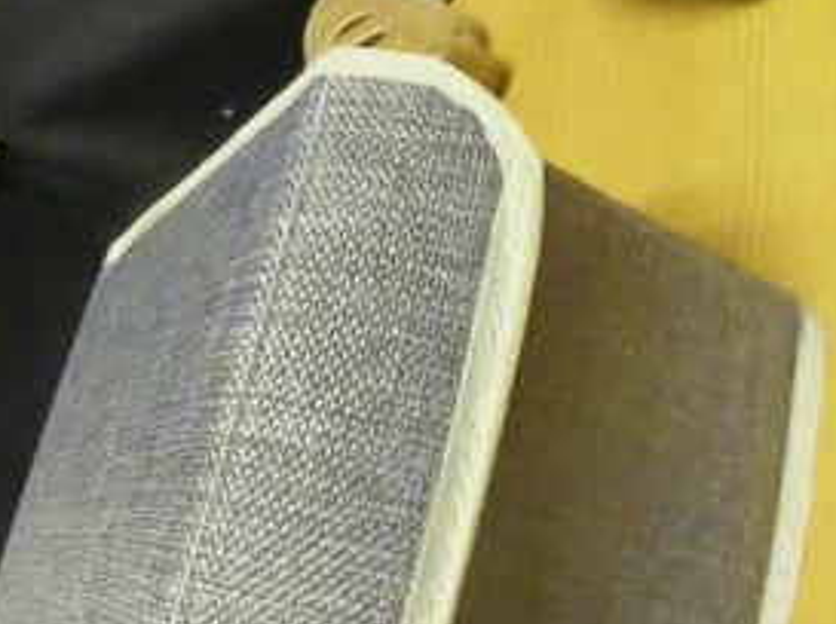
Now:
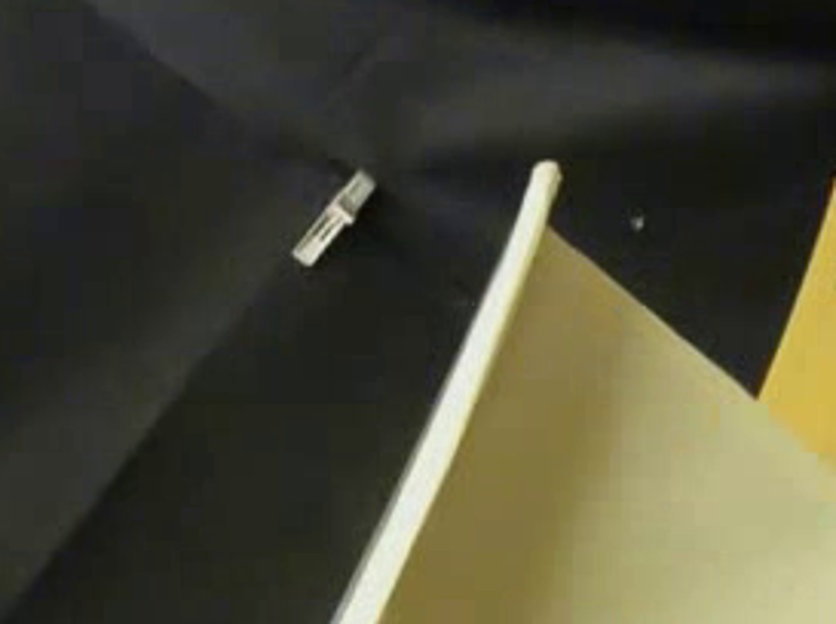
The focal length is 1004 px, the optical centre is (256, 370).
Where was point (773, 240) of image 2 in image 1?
hidden
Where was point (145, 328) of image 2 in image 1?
out of view
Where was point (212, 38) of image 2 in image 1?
out of view
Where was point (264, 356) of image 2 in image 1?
out of view
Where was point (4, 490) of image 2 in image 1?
out of view
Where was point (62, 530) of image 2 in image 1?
out of view
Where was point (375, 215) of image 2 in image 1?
out of view
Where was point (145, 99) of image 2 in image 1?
out of view
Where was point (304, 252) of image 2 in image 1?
out of view
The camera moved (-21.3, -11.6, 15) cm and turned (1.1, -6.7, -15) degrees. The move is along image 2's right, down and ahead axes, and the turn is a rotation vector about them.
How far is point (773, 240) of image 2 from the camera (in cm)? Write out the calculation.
Same point in image 1: hidden, so can't triangulate
Depth by eye: about 85.1 cm
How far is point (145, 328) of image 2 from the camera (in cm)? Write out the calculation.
Same point in image 1: out of view, so can't triangulate
Depth by eye: about 93.0 cm
